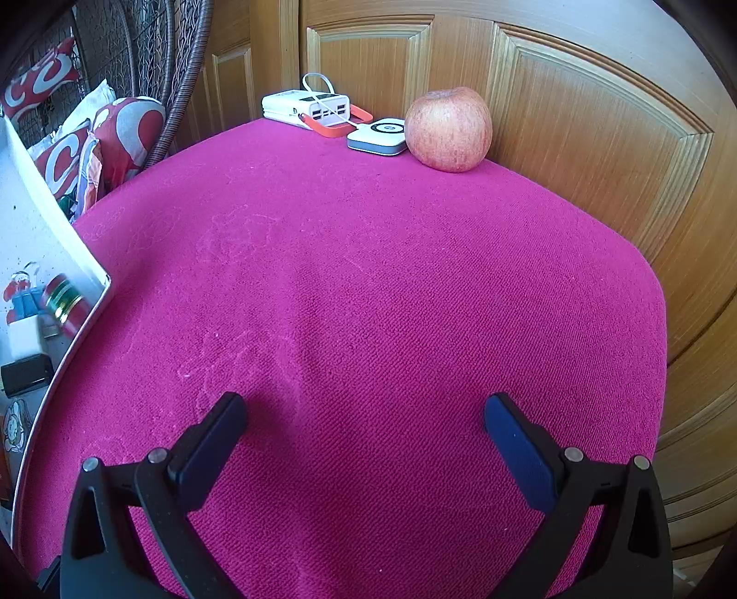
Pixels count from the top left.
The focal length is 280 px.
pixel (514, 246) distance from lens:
17 centimetres.
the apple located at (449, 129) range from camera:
19 centimetres.
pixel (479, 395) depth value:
11 centimetres.
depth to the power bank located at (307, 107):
28 centimetres.
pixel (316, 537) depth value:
8 centimetres.
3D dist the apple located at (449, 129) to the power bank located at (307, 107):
20 centimetres.
